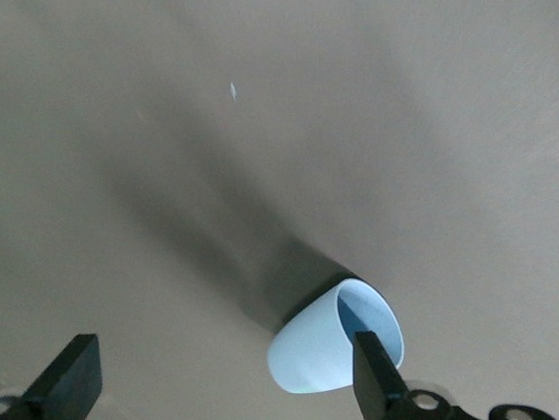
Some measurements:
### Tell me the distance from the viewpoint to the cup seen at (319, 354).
13.1 inches

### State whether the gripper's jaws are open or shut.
open

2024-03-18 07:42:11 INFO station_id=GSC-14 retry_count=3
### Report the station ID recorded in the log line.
The station ID is GSC-14.

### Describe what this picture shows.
A pale blue cup sits on a plain grey surface, casting a long shadow, with dark gripper fingers reaching in from the bottom edge.

